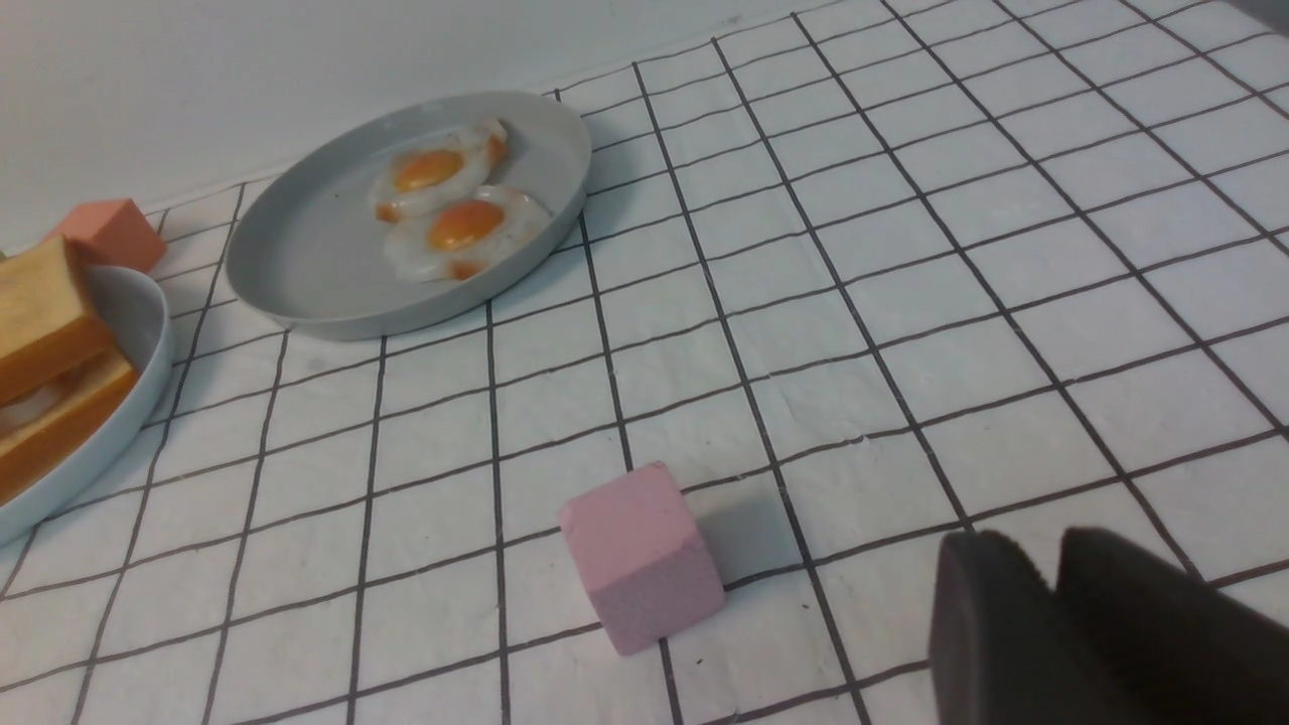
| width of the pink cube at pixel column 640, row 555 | 3.4 cm |
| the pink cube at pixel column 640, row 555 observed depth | 24.4 cm |
